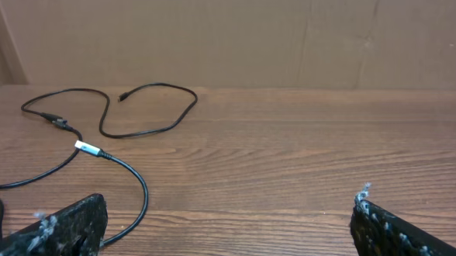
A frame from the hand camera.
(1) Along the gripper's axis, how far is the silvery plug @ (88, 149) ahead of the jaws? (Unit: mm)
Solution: 190 millimeters in the pointing direction.
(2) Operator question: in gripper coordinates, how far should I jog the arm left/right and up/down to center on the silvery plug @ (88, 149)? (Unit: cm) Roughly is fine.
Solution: You'd move 18 centimeters left and 9 centimeters down.
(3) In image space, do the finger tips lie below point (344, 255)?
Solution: No.
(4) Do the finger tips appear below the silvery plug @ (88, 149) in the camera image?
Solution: Yes.
